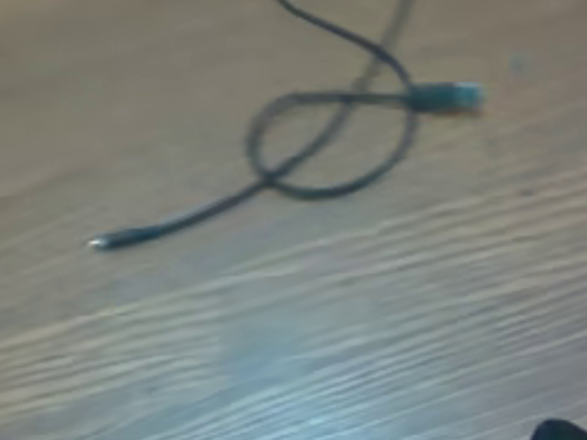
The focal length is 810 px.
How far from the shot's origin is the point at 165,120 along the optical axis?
57.5 centimetres

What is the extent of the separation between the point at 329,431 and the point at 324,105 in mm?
223

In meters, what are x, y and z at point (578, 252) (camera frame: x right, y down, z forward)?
(0.156, 0.017, 0.497)

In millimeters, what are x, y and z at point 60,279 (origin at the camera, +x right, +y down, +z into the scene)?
(-152, 40, 516)

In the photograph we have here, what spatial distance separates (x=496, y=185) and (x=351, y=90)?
116 mm

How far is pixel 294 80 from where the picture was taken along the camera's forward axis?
1.911 feet

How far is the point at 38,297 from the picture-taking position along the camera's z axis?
51.0 centimetres

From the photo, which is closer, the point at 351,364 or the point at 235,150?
the point at 351,364

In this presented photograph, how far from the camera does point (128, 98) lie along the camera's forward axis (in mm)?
590

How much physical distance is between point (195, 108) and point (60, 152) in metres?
0.103

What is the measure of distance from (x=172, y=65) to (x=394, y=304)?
24.7 cm

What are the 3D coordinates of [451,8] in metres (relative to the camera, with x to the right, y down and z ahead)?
(0.110, -0.153, 0.602)

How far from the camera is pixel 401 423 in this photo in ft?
1.492

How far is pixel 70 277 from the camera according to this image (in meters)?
0.516

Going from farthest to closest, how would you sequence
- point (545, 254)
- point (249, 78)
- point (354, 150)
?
1. point (249, 78)
2. point (354, 150)
3. point (545, 254)

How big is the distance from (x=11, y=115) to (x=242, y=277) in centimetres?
23.4

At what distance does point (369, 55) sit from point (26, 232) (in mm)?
272

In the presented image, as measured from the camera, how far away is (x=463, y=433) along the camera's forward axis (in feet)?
1.475

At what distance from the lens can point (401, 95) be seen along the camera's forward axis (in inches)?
22.30

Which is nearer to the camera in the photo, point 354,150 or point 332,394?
point 332,394

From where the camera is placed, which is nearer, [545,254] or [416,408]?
[416,408]

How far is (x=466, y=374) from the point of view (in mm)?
466

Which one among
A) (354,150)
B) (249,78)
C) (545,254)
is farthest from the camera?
(249,78)
